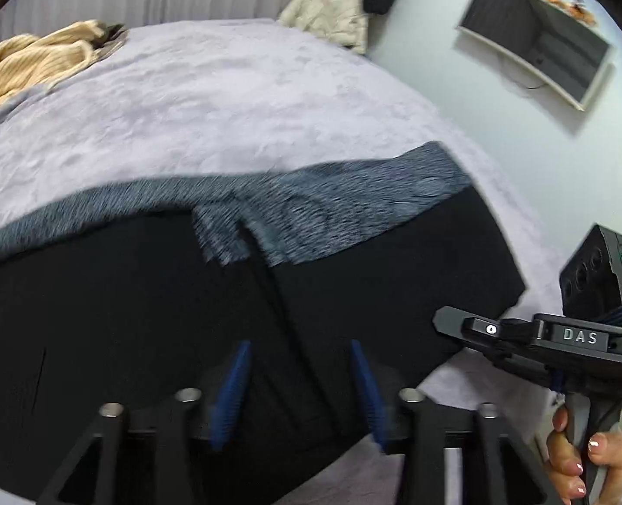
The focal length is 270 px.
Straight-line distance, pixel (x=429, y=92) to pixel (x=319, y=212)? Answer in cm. 150.2 cm
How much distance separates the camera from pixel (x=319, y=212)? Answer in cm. 16.6 cm
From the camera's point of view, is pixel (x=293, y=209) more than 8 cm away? Yes
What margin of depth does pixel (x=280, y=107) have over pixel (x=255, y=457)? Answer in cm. 21.2 cm
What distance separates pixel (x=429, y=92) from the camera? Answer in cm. 119.5 cm
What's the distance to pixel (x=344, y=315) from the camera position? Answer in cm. 14.5 cm
